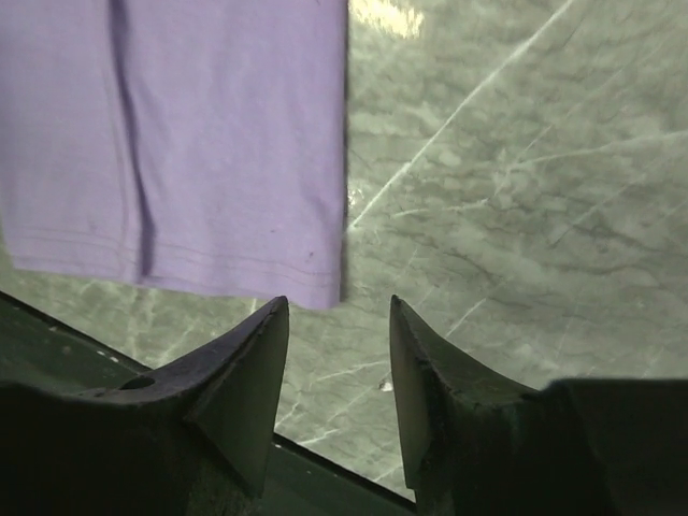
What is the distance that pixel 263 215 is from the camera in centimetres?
23.2

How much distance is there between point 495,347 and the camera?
22.3 cm

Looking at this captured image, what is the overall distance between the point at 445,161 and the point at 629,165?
78 millimetres

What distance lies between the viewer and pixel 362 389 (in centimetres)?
25.3

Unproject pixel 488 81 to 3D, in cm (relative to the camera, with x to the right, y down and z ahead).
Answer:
(5.9, -7.6, 18.4)

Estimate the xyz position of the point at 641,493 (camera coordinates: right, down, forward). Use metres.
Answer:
(0.020, 0.016, 0.029)

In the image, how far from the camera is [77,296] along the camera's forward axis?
0.946ft

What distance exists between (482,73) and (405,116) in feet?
0.123

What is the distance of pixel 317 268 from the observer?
22.3 cm

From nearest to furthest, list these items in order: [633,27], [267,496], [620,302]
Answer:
[633,27]
[620,302]
[267,496]

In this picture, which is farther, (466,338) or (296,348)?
(296,348)

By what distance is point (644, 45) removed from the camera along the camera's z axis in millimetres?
166

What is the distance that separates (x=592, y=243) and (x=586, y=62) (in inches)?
3.08

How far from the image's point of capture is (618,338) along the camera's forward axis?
0.205 metres

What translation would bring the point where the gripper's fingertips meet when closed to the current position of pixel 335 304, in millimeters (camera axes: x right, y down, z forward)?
(-4, 8, 77)

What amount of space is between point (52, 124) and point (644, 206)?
31.9 centimetres

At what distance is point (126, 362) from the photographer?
11.66 inches

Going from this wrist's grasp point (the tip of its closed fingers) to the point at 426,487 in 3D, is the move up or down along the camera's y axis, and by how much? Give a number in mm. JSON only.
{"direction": "down", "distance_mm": 23}

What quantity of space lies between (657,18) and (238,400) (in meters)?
0.201

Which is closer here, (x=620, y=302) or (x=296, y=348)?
(x=620, y=302)

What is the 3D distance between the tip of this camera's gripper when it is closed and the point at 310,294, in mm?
75

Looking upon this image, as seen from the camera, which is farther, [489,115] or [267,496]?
[267,496]

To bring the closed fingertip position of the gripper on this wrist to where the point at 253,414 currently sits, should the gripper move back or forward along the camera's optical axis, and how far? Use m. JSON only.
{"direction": "back", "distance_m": 0.050}

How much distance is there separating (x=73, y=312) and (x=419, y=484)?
299 mm

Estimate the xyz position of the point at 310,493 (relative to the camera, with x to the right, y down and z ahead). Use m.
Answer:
(-0.029, 0.164, 0.289)

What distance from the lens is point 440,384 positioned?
0.244 ft

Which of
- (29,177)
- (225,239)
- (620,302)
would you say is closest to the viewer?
(620,302)
